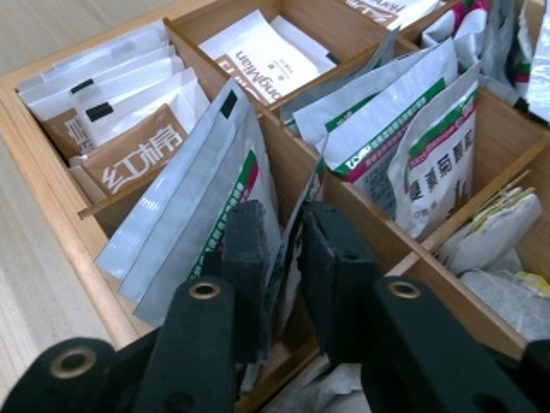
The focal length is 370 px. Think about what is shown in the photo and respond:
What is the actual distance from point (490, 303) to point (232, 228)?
9.8 centimetres

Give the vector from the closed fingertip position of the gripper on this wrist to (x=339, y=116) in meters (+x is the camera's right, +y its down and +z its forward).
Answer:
(0.021, -0.038, 0.018)

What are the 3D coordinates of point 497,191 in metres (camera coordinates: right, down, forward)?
(0.074, -0.005, 0.130)

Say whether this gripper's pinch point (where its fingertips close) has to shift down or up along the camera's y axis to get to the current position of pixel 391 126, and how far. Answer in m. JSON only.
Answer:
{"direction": "up", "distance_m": 0.032}

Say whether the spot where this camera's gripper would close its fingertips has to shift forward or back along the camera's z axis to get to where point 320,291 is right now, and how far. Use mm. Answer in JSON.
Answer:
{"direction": "back", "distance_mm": 35}

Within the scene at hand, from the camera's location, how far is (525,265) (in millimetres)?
168

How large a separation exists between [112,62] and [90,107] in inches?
0.81

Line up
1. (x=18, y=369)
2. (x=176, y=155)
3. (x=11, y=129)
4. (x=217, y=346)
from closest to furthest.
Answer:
(x=217, y=346)
(x=176, y=155)
(x=11, y=129)
(x=18, y=369)

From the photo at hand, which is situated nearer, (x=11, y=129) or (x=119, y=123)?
(x=11, y=129)

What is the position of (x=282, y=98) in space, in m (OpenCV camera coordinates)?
(0.003, -0.039, 0.134)

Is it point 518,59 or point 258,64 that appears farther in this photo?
point 258,64

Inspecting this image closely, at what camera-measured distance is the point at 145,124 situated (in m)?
0.151

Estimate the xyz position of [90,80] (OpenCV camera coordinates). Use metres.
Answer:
(-0.074, -0.051, 0.144)

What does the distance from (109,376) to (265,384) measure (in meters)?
0.042

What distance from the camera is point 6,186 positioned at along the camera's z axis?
0.198 metres

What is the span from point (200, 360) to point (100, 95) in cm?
13.3

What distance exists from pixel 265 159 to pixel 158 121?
54 mm

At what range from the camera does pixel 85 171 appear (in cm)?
14.8

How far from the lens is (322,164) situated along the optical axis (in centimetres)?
11.7

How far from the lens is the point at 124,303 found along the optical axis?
9.6cm

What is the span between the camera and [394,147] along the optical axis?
126mm

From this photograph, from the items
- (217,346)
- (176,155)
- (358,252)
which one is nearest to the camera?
(217,346)

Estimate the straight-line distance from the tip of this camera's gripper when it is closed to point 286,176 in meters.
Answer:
0.030

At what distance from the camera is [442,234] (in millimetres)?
112

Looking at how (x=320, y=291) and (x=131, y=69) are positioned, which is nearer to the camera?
(x=320, y=291)

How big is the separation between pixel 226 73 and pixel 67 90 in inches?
2.48

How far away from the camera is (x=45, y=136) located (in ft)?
0.451
